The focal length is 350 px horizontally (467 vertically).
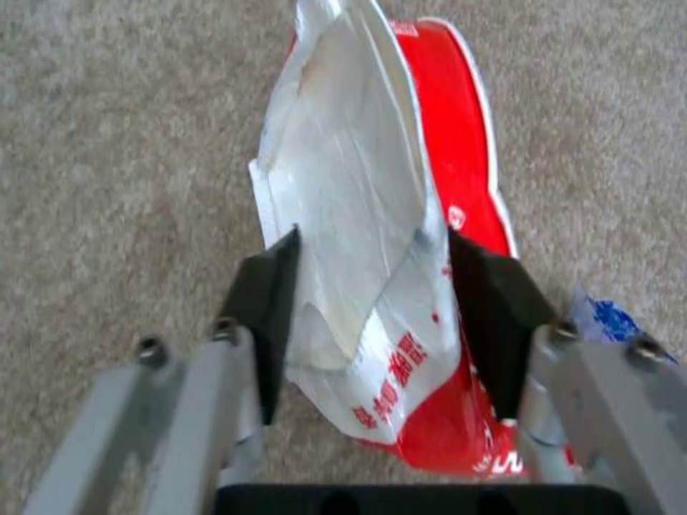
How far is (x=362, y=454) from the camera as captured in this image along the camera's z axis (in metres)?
0.16

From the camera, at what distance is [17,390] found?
14.0 centimetres

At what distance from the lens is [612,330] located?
0.17m

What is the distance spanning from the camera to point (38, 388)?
0.465ft

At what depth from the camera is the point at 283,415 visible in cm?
15.7
